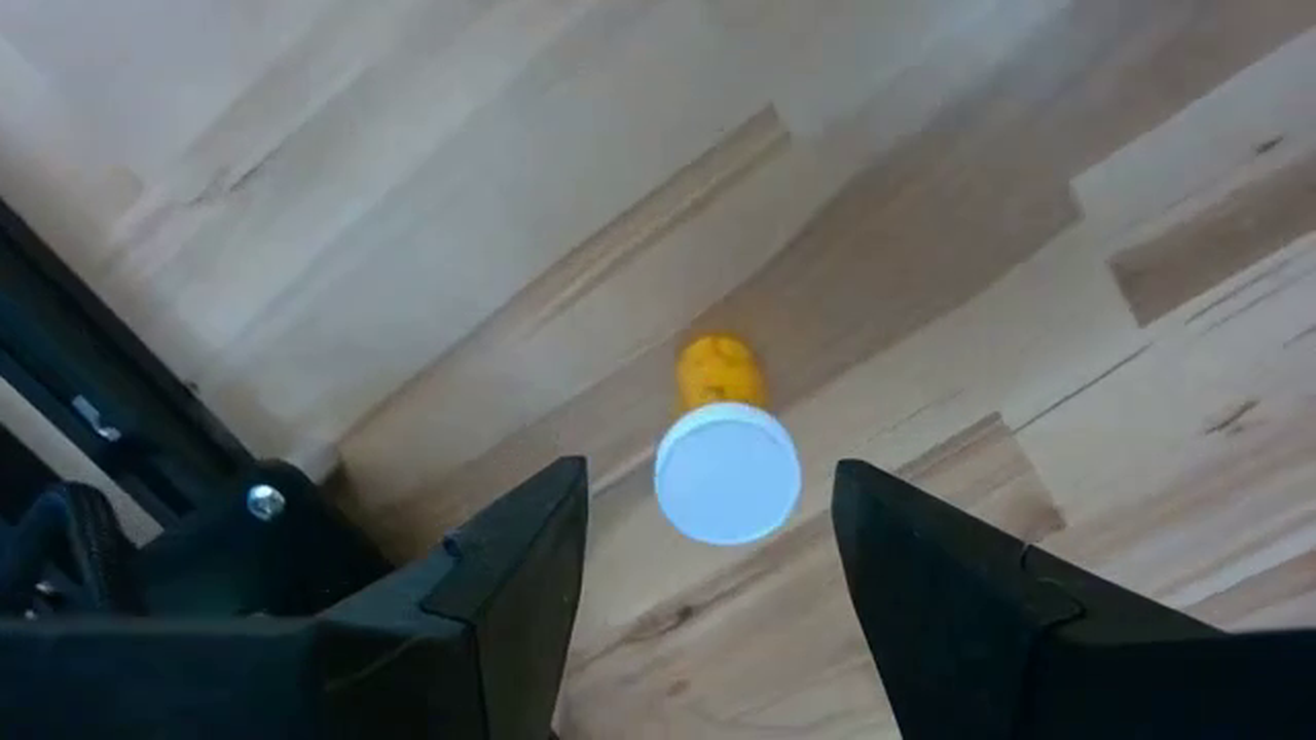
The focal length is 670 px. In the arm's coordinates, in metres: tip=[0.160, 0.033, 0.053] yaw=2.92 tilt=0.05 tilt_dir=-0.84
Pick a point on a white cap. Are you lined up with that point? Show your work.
White cap: pixel (728, 461)
Where the gripper would land: (722, 474)
Gap right in the picture ≈ 0.002 m
Gap up in the picture ≈ 0.002 m
Picture right, in the arm's axes = (cos(yaw), sin(yaw)) = (cos(2.92), sin(2.92)) = (-0.976, 0.220)
Picture up, in the arm's axes = (-sin(yaw), cos(yaw)) = (-0.220, -0.976)
Move = gap right · picture right + gap up · picture up = 0.002 · (-0.976, 0.220) + 0.002 · (-0.220, -0.976) = (-0.002, -0.002) m
Goal = tip + move = (0.160, 0.033) + (-0.002, -0.002) = (0.158, 0.031) m
Distance to move = √((-0.002)² + (-0.002)²) = 0.003 m
Lined up (within 0.02 m)? 0.003 < 0.02, so yes
